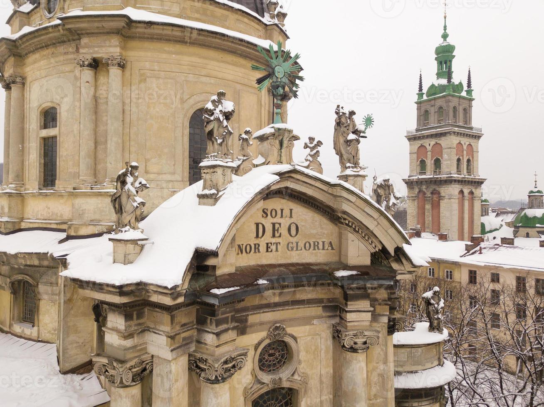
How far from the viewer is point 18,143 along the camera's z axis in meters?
18.1

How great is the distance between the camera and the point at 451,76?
2936 inches

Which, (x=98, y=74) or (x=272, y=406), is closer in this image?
(x=272, y=406)

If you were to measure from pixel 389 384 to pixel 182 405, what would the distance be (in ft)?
23.0

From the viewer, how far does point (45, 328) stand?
1556 centimetres

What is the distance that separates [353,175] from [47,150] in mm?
13438

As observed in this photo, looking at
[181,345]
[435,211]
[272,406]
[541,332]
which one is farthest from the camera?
[435,211]

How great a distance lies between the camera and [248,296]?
10.7 metres

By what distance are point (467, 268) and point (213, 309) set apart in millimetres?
37358

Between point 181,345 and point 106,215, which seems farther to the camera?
point 106,215

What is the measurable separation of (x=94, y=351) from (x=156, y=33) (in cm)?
1246

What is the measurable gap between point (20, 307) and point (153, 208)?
7.03 metres

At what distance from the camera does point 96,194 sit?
15.3m

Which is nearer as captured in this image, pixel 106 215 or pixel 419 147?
pixel 106 215

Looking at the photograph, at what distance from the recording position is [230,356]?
10312mm

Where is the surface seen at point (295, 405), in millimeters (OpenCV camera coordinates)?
(746, 6437, 12625)

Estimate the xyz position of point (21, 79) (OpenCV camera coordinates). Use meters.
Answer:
(-11.31, -5.63, 17.98)

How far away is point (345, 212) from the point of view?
12.4 m

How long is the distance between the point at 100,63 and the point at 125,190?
28.1 ft

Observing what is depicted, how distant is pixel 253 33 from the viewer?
19.5 meters

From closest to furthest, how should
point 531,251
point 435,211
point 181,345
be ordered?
point 181,345, point 531,251, point 435,211

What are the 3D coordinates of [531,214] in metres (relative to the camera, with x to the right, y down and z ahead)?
(43.12, 1.83, 66.12)

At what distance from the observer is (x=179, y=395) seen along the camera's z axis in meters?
9.98
